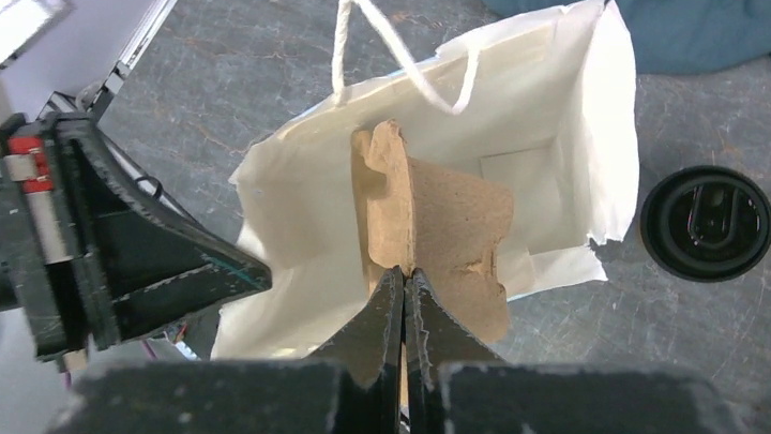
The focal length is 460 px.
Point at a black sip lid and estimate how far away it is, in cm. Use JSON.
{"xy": [707, 221], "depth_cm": 33.8}
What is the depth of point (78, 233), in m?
0.18
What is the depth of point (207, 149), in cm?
56.5
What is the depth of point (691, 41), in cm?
42.1
